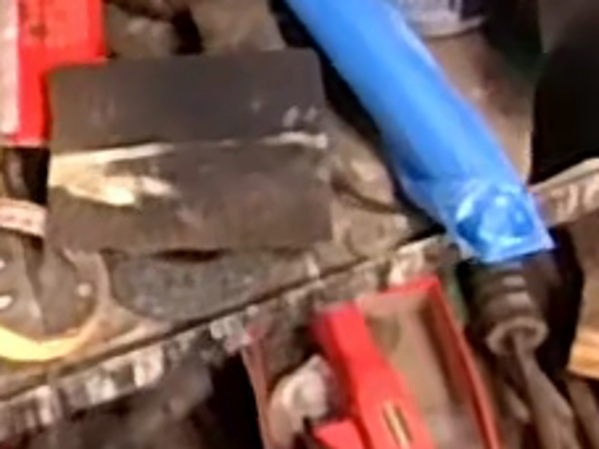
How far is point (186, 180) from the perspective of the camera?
0.76 meters

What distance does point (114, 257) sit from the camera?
0.74 meters

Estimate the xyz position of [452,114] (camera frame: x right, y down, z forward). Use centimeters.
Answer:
(7.6, -5.4, 77.0)

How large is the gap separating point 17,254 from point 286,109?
15.1 centimetres

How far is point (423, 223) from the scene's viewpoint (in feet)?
2.54

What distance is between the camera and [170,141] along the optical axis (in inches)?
30.31

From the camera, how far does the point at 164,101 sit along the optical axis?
78.2cm

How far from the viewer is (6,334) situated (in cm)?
70.9

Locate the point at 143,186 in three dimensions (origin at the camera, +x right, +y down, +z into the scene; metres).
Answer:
(-0.076, -0.019, 0.756)

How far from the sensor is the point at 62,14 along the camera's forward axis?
0.82m

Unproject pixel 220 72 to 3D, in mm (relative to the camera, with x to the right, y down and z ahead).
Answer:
(-40, -77, 787)

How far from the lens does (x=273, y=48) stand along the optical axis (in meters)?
0.80

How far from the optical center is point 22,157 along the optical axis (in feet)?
2.58
